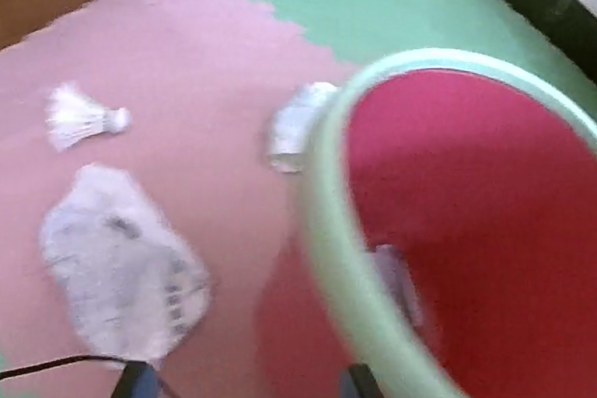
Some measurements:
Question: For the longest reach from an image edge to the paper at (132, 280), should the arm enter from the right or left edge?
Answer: right

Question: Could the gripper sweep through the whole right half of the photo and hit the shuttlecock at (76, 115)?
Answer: no

